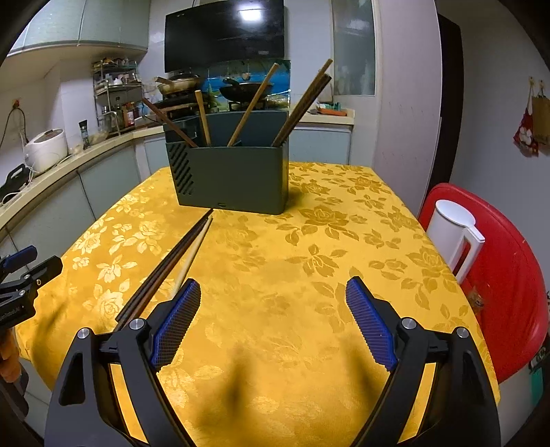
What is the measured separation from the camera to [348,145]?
96.5cm

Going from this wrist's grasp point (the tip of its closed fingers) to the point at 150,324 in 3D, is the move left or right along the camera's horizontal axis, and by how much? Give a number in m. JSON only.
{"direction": "left", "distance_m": 0.054}

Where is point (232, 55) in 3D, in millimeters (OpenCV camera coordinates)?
(-263, -1114, 1035)

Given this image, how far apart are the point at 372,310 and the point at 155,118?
1.624 m

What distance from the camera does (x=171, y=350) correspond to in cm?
7.2

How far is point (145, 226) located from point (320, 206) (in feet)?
1.037

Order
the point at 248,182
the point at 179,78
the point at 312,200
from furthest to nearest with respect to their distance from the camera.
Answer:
the point at 179,78
the point at 312,200
the point at 248,182

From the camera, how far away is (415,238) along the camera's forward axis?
288 millimetres

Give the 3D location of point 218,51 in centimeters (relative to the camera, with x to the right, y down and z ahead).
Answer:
(-36.3, -115.0, 101.1)

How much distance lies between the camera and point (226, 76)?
1221 millimetres

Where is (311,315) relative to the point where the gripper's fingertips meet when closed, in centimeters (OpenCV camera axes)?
(3.7, 5.2, 6.5)

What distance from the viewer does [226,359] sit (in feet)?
0.507

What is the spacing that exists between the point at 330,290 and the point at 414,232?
0.202 m

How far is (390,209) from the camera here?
36.4 cm

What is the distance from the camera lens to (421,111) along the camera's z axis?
1.944ft

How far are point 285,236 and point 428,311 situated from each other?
0.716 ft

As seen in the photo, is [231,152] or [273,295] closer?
[273,295]

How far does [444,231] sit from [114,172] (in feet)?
4.430

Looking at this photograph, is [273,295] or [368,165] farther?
[368,165]

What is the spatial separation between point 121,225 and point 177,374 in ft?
1.033

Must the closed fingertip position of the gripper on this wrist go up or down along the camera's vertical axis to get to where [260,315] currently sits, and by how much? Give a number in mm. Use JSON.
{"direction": "down", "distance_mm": 52}

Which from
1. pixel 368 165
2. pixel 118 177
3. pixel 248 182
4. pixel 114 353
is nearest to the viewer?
pixel 114 353

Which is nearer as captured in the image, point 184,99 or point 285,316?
point 285,316

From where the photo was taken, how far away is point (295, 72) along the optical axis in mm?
1201

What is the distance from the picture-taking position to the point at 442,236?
410 millimetres

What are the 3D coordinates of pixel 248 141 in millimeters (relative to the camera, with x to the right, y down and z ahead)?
(-41, -140, 333)

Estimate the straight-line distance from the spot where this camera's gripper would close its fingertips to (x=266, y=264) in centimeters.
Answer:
12.8
